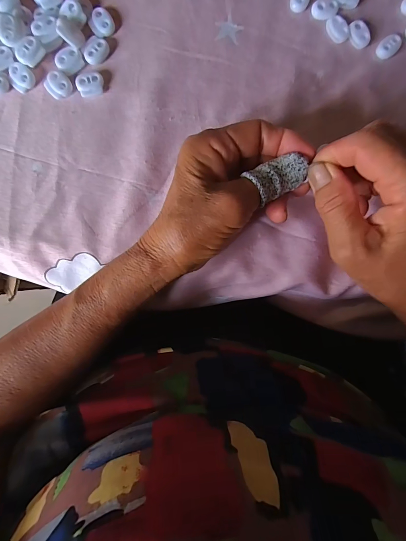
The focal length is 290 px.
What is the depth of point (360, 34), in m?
0.241
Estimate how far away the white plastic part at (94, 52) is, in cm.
23.9
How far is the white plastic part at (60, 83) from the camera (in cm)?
23.7
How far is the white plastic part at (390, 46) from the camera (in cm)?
24.4
